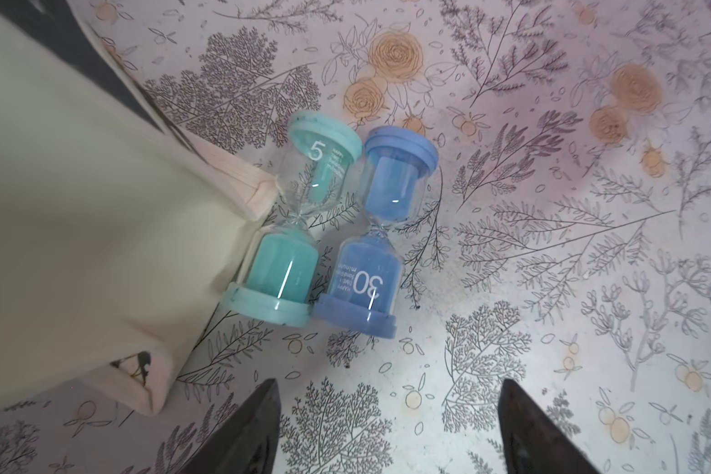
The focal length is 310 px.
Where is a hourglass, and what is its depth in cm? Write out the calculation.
Location: (266, 293)
Opposite edges: (262, 319), (330, 117)
Apparent span = √((330 - 262)² + (319 - 117)²) = 213 px
Physical span ≈ 10.0 cm
Depth = focal length × physical span / apparent span = 310 × 10.0 / 213 = 14.6 cm
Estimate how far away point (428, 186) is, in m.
0.196
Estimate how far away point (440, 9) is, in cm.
22.5
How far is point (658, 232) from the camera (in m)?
0.203
